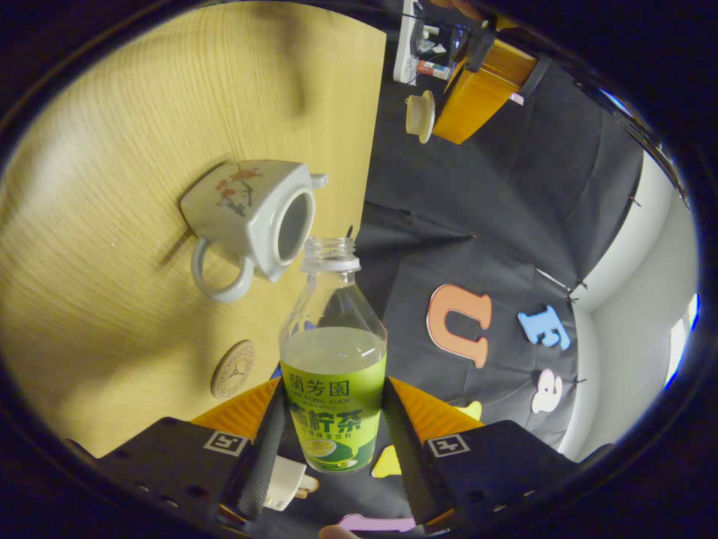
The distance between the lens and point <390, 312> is 76.8 cm.
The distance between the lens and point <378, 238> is 102.9 cm.
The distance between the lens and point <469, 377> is 68.7 cm.
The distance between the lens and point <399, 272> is 88.5 cm.
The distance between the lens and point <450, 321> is 80.8 cm.
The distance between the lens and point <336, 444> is 10.4 cm.
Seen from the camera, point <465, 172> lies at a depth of 92.5 cm.
